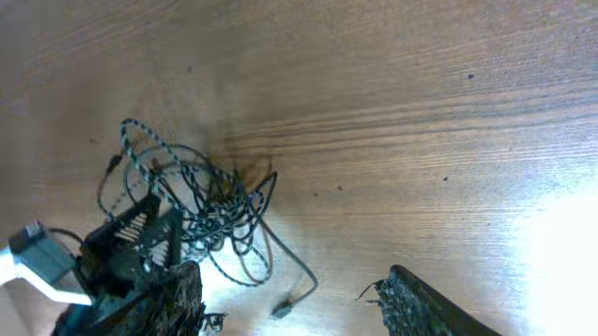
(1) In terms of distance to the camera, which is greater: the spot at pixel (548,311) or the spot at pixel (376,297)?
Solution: The farther one is the spot at pixel (376,297).
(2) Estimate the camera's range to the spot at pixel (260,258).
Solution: Maybe 38.2 cm.
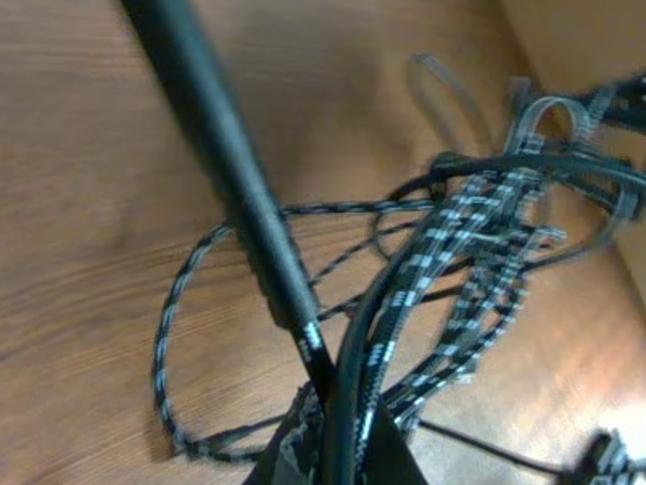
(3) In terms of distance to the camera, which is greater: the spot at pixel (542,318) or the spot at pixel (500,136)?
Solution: The farther one is the spot at pixel (500,136).
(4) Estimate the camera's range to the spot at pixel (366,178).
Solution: Maybe 51.6 cm.
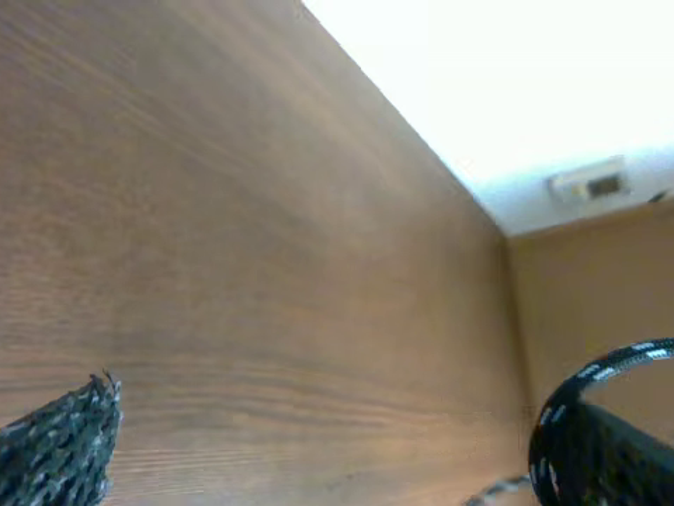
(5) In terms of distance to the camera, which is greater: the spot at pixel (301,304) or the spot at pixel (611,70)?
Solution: The farther one is the spot at pixel (611,70).
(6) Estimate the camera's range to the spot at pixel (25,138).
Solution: Maybe 21.5 cm.
